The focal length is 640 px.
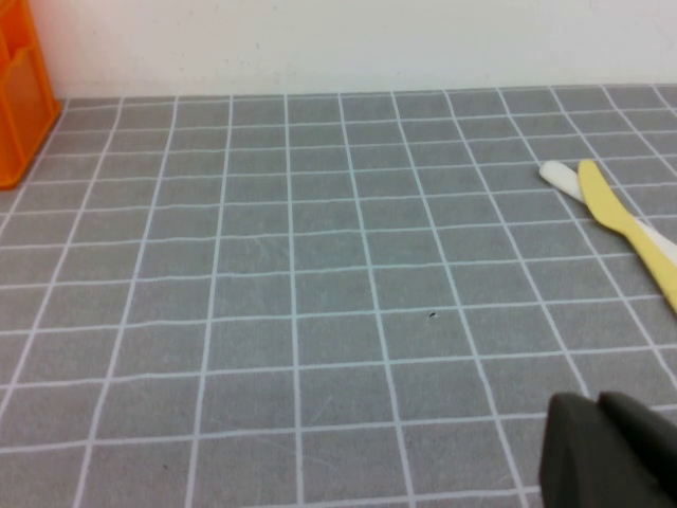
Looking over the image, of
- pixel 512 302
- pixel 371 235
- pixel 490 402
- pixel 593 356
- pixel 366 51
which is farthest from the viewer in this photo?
pixel 366 51

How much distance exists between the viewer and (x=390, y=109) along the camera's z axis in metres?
0.589

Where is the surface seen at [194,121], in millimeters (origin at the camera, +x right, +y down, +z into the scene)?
(-126, -130, 571)

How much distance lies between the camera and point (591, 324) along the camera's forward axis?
382 millimetres

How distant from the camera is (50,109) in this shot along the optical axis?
1.810 feet

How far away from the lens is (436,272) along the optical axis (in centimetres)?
41.6

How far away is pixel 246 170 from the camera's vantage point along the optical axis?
1.676 feet

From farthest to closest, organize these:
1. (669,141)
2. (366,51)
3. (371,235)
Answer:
(366,51) > (669,141) > (371,235)

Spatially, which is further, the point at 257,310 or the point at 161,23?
the point at 161,23

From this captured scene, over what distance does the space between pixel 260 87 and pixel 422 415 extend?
390 mm

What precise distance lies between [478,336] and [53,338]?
24.4 centimetres

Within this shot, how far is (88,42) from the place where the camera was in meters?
0.571

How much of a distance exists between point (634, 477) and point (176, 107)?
22.17 inches

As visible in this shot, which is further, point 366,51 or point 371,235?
point 366,51

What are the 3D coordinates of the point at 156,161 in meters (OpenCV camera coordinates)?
(-0.145, -0.086, 0.519)

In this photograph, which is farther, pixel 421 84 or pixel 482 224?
pixel 421 84

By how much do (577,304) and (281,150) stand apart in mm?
267

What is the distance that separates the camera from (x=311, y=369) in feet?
1.158

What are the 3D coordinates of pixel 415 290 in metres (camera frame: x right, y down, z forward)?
(0.050, 0.014, 0.403)

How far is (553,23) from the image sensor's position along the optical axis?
0.580 metres

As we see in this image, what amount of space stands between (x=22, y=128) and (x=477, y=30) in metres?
0.391

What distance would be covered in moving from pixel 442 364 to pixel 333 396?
0.211 feet

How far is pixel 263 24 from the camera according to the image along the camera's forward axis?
22.56 inches
